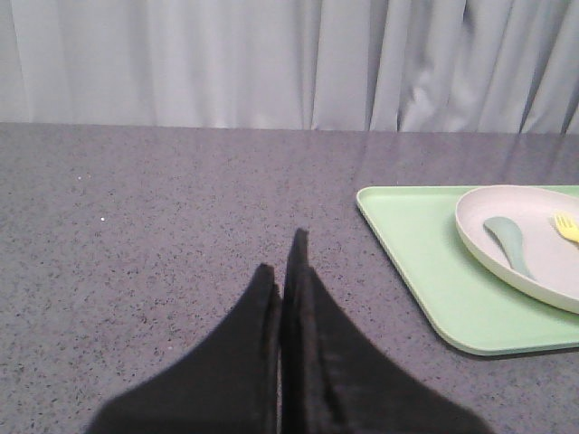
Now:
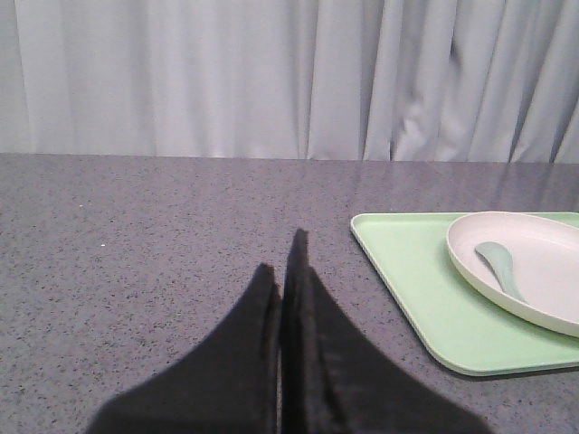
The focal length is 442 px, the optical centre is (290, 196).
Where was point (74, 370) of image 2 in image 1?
[74, 348]
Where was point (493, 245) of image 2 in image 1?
[502, 220]
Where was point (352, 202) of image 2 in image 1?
[358, 174]
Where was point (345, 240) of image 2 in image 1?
[350, 214]
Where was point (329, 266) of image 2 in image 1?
[334, 241]
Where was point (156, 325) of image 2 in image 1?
[157, 301]
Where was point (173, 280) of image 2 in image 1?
[174, 256]
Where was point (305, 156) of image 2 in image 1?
[309, 127]
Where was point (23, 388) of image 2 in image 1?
[22, 366]
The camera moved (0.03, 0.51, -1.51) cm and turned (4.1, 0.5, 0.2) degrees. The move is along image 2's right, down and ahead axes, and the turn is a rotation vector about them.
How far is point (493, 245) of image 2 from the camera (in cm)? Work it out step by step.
Same point in image 1: (502, 220)
Lens distortion: small
With the camera's turn undone = (502, 220) rotated by (-4.1, -0.5, -0.2) degrees = (499, 251)
Parallax in x = 499 - 493 = 6 px, too small to triangulate
Depth by eye ≈ 51.6 cm
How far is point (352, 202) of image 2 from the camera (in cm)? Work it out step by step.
Same point in image 1: (358, 174)
Lens distortion: small
With the camera's turn undone = (358, 174) rotated by (-4.1, -0.5, -0.2) degrees = (354, 205)
Parallax in y = 205 - 202 = 3 px, too small to triangulate
Depth by eye ≈ 64.6 cm
